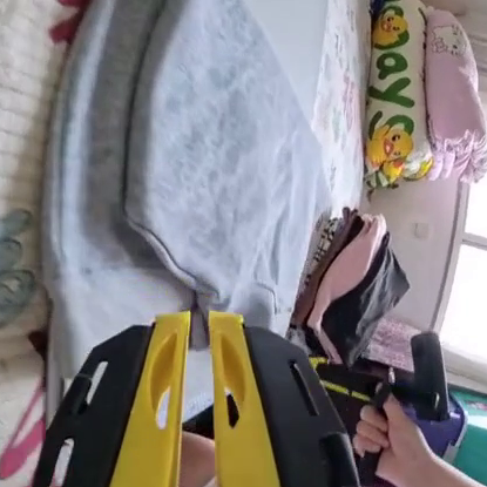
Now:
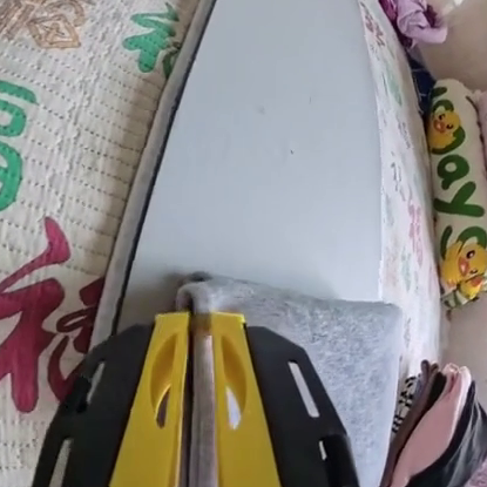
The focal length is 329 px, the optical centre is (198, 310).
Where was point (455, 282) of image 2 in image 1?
[379, 162]
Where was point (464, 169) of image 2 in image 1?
[402, 66]
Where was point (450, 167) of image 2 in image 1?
[389, 61]
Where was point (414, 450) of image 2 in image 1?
[335, 276]
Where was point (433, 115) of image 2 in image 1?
[382, 16]
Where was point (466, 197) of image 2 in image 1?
[399, 89]
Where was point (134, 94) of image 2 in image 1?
out of view
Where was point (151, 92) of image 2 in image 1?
out of view
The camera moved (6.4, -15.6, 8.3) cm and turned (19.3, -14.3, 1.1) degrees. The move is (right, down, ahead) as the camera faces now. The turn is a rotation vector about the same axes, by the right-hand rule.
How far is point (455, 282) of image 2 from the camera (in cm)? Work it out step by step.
Same point in image 1: (379, 162)
Lens distortion: too large to triangulate
Estimated depth ≈ 113.0 cm
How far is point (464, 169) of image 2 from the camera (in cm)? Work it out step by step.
Same point in image 1: (402, 66)
Lens distortion: too large to triangulate
Estimated depth ≈ 100.2 cm
